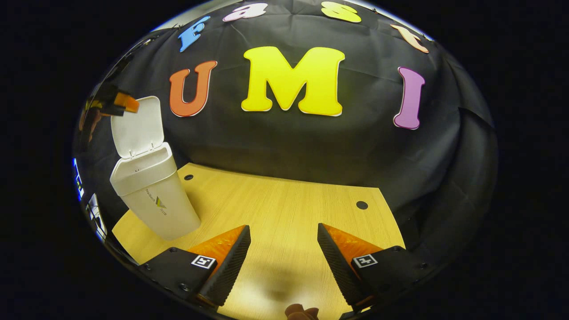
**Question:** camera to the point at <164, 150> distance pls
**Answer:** Approximately 33.3 cm

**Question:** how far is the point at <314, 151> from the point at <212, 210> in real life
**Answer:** Approximately 46.5 cm

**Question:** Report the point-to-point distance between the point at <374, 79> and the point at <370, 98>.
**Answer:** Approximately 9.0 cm

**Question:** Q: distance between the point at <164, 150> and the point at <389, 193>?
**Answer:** Approximately 98.4 cm

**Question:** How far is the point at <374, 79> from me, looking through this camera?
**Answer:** Approximately 34.1 cm

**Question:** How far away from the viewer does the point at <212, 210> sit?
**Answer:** Approximately 45.6 cm

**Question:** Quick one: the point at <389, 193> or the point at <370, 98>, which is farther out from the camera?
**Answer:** The point at <389, 193>

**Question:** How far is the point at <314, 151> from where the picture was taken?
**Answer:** Approximately 54.2 cm

